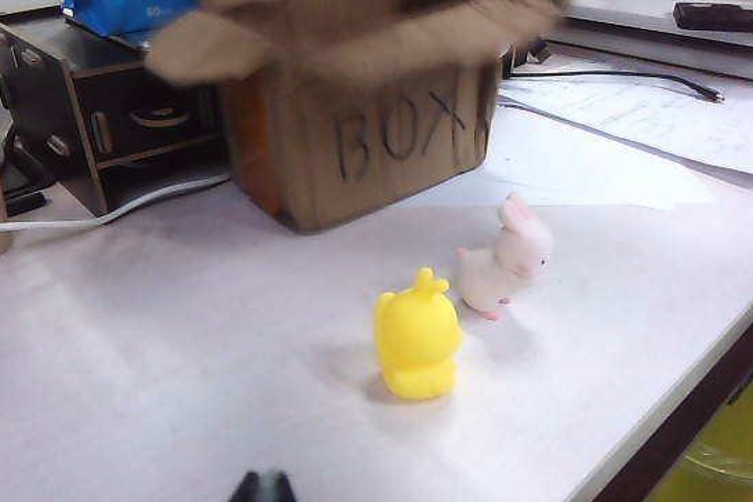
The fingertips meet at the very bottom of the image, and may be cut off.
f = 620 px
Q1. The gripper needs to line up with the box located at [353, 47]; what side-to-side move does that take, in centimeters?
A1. 2.0 to the right

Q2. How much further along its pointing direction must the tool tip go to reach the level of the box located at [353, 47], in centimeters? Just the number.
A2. 30.0

